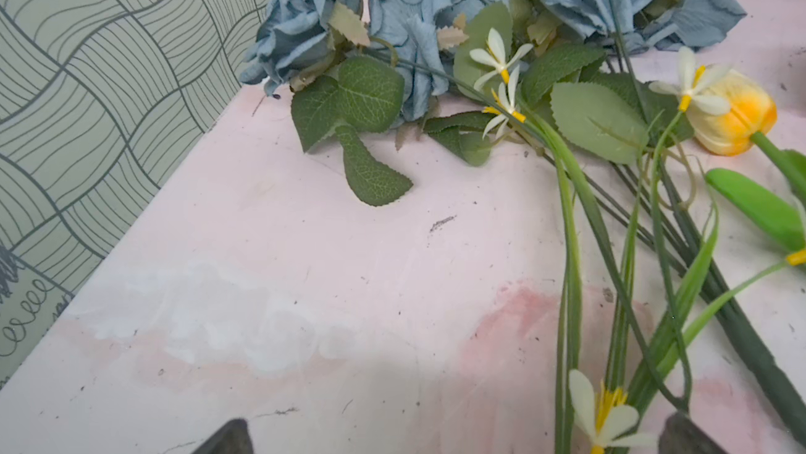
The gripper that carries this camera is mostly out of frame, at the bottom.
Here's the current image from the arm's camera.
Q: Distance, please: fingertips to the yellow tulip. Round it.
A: ~18 cm
